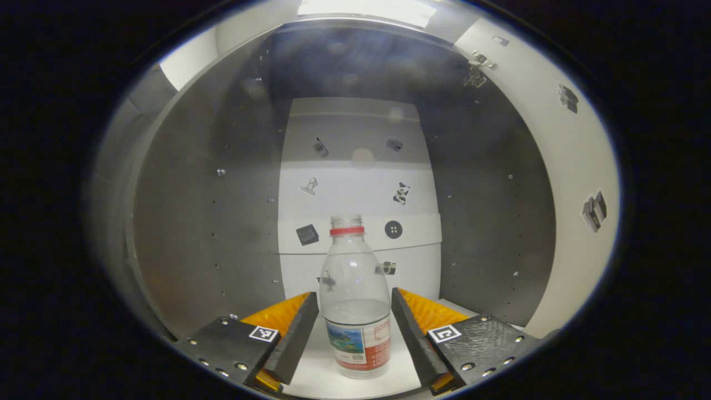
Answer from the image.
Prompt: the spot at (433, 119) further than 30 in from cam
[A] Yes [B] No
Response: B

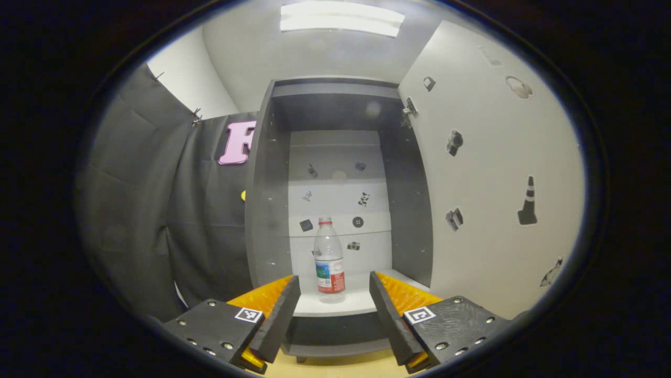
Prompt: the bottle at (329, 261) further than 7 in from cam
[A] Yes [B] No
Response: A

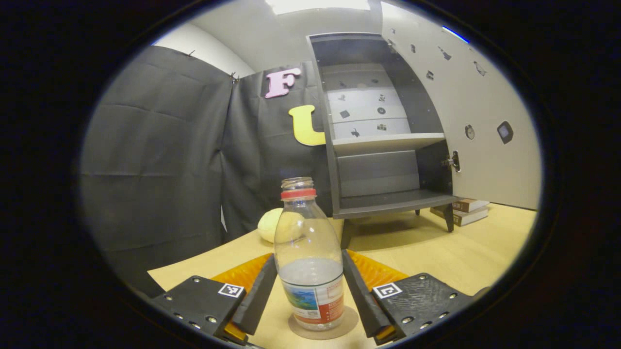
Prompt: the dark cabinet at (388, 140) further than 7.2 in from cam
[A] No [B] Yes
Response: B

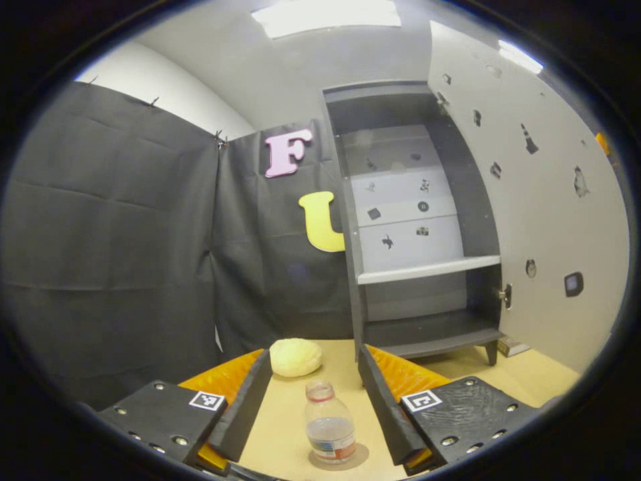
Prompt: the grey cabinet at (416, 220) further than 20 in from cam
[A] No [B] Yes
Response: B

